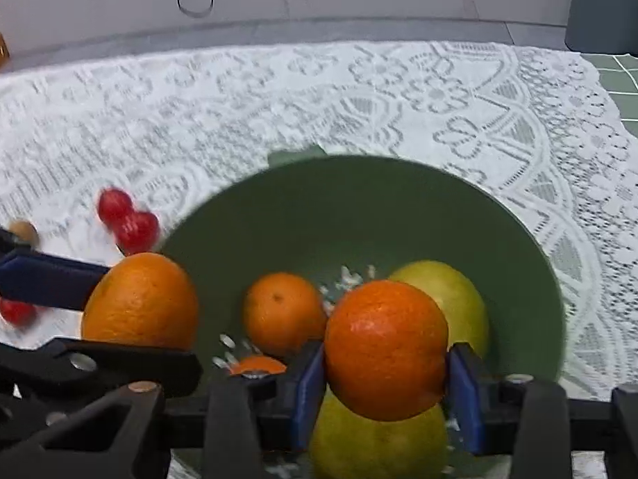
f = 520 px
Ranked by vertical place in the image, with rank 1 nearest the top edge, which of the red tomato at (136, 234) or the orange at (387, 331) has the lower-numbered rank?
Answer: the red tomato
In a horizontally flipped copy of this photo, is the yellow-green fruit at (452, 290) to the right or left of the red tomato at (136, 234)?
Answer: left
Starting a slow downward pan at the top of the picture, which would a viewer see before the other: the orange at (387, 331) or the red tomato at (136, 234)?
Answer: the red tomato
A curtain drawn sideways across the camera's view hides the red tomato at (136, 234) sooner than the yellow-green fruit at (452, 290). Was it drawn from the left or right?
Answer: left
